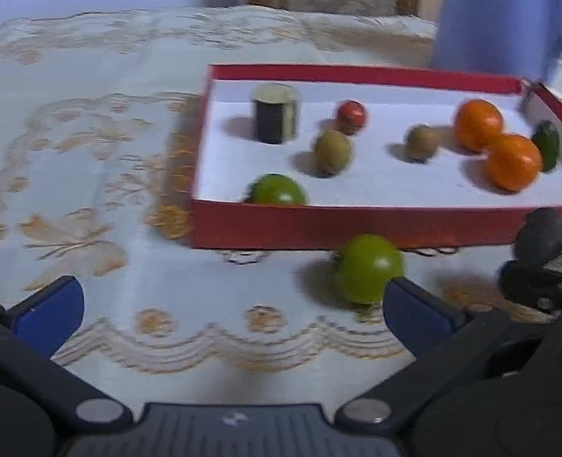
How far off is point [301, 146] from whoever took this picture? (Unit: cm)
Around 33.5 cm.

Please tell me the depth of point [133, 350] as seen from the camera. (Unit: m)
Around 0.198 m.

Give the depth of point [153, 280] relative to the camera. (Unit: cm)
Around 23.1 cm.

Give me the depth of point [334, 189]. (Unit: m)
Around 0.299 m.

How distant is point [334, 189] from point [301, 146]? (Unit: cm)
Around 5.4 cm.

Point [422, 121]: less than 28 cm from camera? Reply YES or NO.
NO.

